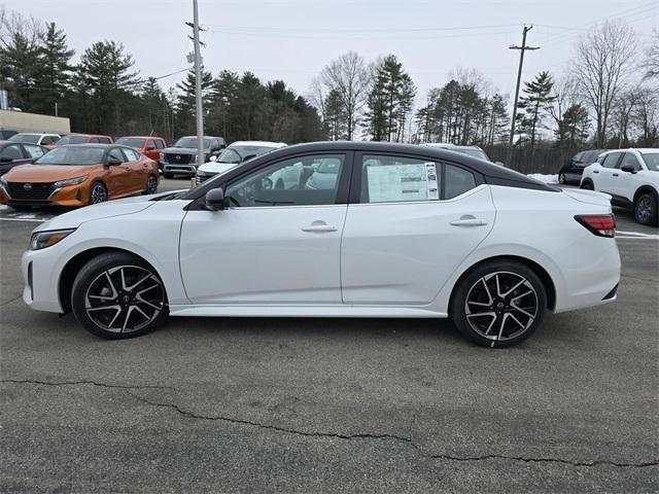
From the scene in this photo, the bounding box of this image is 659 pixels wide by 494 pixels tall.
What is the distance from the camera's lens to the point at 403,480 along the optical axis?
230cm

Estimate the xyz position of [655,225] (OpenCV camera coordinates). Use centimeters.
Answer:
(694, -45, 1031)

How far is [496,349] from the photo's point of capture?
3.79 metres

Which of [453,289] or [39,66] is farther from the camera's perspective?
[39,66]

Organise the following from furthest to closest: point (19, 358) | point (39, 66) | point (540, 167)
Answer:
point (39, 66) → point (540, 167) → point (19, 358)

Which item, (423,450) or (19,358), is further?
(19,358)

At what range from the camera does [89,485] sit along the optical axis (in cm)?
224

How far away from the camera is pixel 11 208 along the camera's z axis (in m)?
11.1

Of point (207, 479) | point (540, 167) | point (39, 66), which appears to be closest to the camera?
point (207, 479)

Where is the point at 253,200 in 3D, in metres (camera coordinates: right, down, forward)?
(-0.59, -0.37, 3.78)

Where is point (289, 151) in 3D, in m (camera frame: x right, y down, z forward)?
(-0.32, -0.76, 3.85)

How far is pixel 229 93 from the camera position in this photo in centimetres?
6144

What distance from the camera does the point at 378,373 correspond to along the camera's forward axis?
3367mm

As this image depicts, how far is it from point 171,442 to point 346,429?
945mm

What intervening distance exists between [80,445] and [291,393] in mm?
1203

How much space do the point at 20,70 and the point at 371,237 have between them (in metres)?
61.7

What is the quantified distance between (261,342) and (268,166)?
1395 millimetres

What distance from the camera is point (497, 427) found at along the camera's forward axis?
108 inches

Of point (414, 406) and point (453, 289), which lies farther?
point (453, 289)

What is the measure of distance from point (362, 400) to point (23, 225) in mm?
8763

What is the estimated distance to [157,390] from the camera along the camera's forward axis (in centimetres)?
310

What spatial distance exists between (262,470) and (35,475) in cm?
107

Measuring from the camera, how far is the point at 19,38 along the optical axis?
52.0 m
